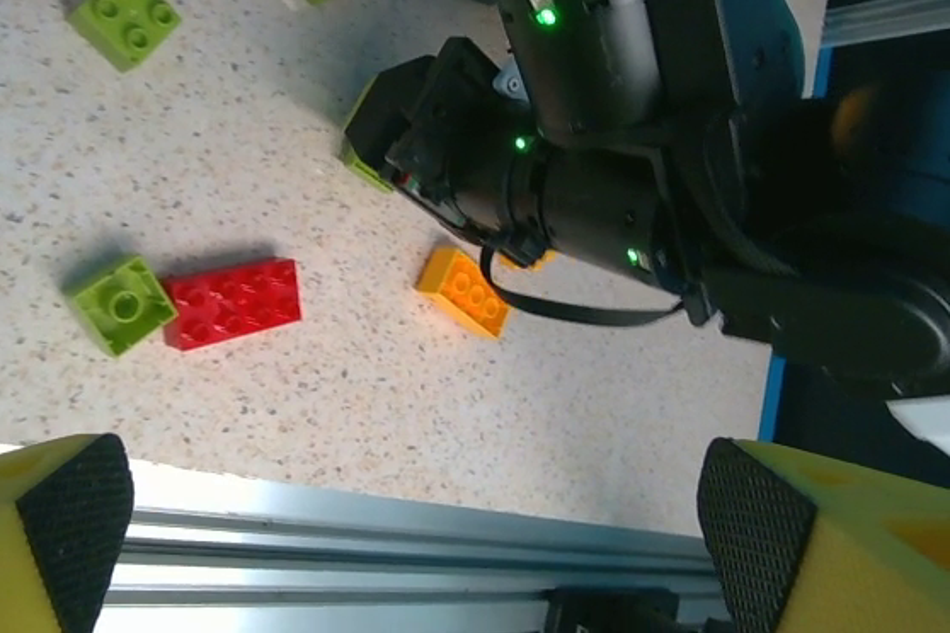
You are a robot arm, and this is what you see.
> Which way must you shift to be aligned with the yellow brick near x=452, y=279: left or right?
Right
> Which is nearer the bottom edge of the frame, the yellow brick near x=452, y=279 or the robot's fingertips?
The robot's fingertips
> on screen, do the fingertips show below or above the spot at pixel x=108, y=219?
Below
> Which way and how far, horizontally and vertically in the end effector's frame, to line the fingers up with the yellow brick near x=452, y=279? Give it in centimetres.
2.2 cm to the right, 13.7 cm down
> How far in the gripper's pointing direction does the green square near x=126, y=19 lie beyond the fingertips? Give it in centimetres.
Roughly 21.4 cm
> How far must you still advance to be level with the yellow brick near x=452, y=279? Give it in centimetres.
Roughly 27.4 cm
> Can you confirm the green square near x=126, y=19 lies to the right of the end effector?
No
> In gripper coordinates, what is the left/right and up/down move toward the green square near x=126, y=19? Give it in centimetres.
12.1 cm to the left, 2.5 cm up
